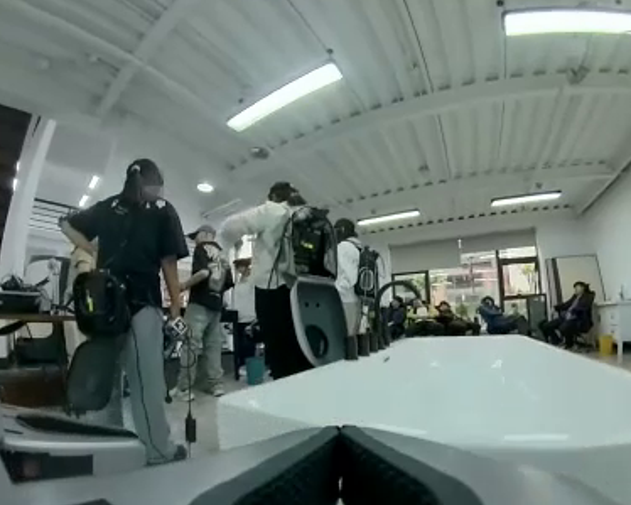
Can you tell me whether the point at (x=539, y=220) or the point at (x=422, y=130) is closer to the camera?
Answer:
the point at (x=422, y=130)
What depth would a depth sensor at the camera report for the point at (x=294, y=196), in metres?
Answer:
1.50 metres
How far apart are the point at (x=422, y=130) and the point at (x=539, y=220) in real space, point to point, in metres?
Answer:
3.00 metres
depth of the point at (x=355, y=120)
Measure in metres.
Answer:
2.78 metres
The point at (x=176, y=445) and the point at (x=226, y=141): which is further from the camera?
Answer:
the point at (x=226, y=141)
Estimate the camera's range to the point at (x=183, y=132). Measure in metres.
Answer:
2.99 metres
